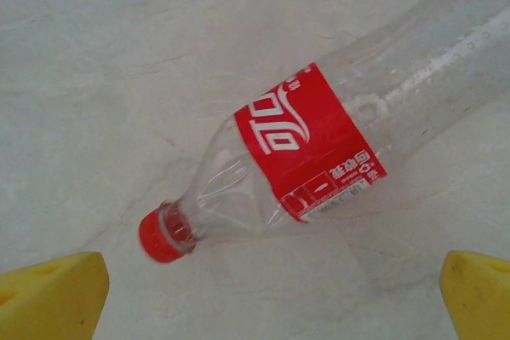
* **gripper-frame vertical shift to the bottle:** up 0.8 inches
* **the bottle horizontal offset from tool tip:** right 1.1 inches
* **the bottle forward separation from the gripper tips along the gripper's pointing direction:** 2.2 inches
